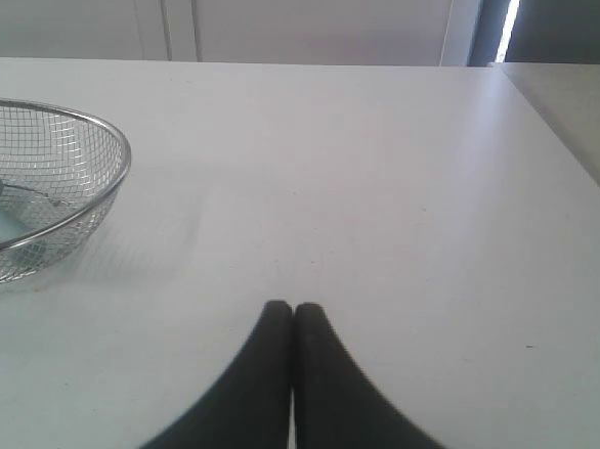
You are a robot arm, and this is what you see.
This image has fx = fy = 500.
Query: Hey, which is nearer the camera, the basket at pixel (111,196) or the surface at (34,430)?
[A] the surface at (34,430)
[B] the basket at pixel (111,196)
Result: A
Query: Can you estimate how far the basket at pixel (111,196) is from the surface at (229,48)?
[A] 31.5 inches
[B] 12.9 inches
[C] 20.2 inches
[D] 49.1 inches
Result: A
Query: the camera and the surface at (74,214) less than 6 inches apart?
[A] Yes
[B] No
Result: B
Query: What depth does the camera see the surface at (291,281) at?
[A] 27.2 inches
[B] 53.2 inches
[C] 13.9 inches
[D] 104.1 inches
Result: C
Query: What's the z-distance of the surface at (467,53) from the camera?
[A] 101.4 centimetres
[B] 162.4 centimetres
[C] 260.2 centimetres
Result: A
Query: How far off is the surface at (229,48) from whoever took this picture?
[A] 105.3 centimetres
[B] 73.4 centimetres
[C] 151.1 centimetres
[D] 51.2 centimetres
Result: A
